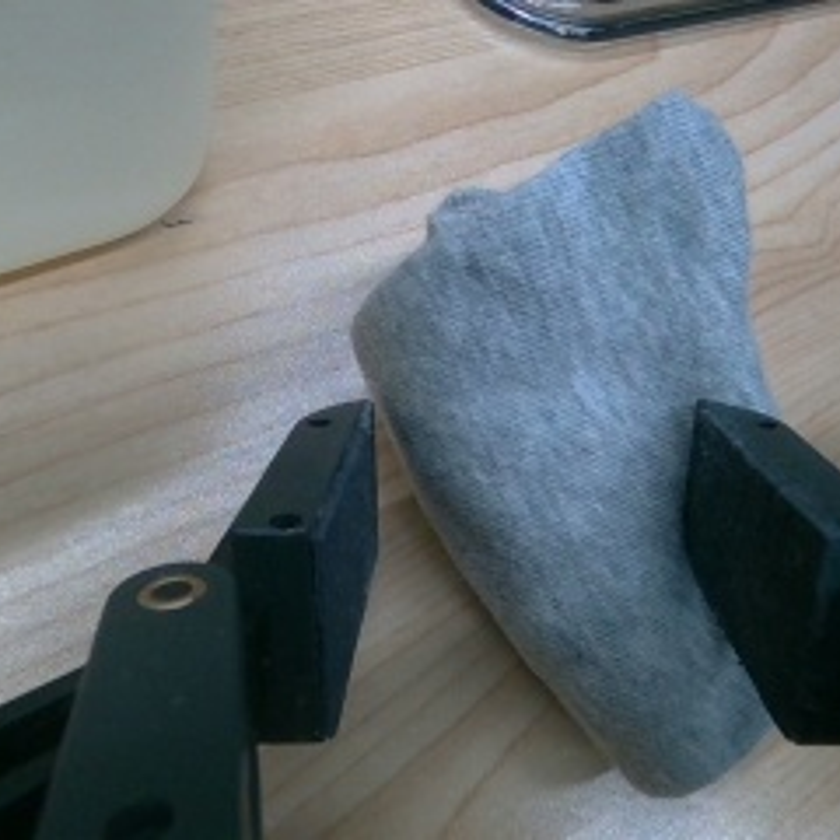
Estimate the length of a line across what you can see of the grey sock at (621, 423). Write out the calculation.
True size ≈ 7.3 cm
Opposite edges: (517, 187), (762, 740)
Apparent size = √((762 - 517)² + (740 - 187)²) = 605 px
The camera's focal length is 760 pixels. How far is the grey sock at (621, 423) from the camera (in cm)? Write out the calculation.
Depth = focal length × true size / apparent size = 760 × 7.3 / 605 = 9.2 cm
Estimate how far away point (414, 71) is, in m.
0.16
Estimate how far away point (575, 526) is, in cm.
9.2
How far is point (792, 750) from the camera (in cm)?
11.9
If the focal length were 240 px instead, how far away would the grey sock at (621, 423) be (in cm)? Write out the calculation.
Depth = focal length × true size / apparent size = 240 × 7.3 / 605 = 2.9 cm
